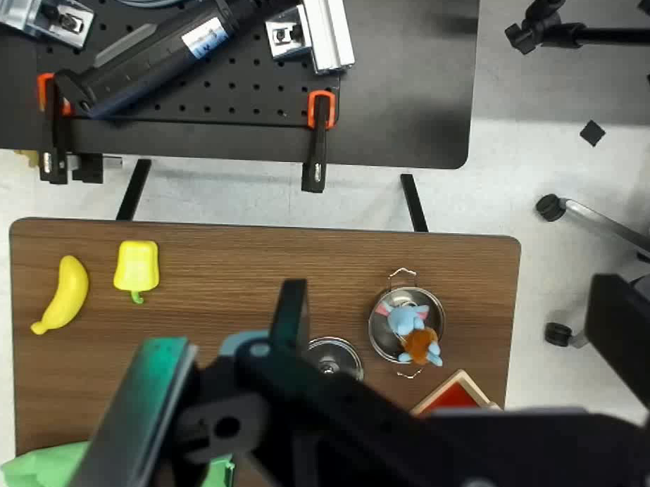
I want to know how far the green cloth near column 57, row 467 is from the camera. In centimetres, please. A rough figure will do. 61 centimetres.
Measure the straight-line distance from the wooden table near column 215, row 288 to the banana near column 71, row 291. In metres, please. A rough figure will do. Around 0.16 metres, point to point.
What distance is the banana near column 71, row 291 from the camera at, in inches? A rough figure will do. I'd estimate 24 inches.
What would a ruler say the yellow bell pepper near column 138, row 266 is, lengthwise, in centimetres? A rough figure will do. My estimate is 8 centimetres.
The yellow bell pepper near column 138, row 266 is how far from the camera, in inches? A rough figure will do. 24 inches, roughly.
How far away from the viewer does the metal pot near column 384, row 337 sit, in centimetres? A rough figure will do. The depth is 68 centimetres.
